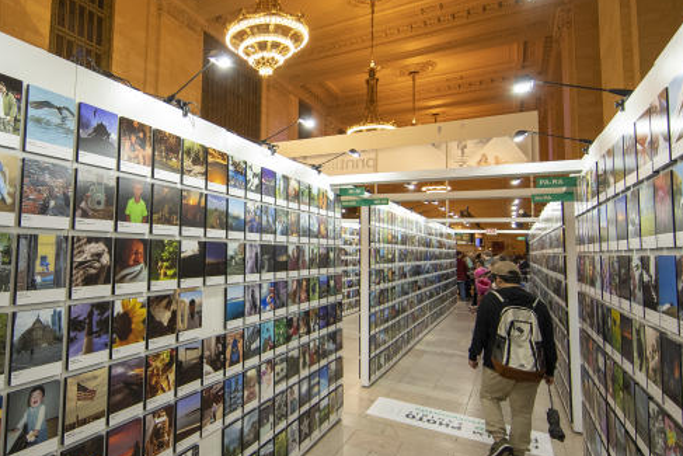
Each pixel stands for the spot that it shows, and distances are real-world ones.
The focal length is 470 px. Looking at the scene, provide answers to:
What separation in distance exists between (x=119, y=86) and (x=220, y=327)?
177 cm

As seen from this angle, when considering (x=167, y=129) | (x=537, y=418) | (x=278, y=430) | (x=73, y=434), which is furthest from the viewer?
(x=537, y=418)

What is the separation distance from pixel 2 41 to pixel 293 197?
3066 mm

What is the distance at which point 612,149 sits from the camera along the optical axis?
3654mm

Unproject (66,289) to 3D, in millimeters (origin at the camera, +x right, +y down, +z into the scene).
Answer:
(-1267, 288, 1916)

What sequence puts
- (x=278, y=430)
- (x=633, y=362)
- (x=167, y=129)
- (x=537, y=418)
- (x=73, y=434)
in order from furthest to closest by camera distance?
(x=537, y=418)
(x=278, y=430)
(x=633, y=362)
(x=167, y=129)
(x=73, y=434)

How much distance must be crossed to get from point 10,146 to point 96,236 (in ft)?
1.97

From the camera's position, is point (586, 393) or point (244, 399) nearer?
point (244, 399)

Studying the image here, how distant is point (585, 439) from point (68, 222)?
5033mm

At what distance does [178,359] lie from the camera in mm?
2745

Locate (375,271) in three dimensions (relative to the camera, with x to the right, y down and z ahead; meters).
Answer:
(0.34, 0.64, 7.74)

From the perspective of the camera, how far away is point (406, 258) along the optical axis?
10.1 meters

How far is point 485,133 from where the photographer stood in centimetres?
737

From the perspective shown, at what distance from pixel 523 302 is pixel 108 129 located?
409 centimetres

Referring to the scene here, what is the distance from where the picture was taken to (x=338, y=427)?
5669 mm

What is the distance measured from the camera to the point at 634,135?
9.98 ft

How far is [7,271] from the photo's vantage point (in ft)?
5.35

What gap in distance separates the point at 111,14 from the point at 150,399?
7640mm

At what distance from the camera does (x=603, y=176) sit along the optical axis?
12.9ft

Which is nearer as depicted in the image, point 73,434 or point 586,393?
point 73,434

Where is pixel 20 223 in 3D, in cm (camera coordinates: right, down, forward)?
(-134, -1, 168)

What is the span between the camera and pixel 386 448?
17.2ft
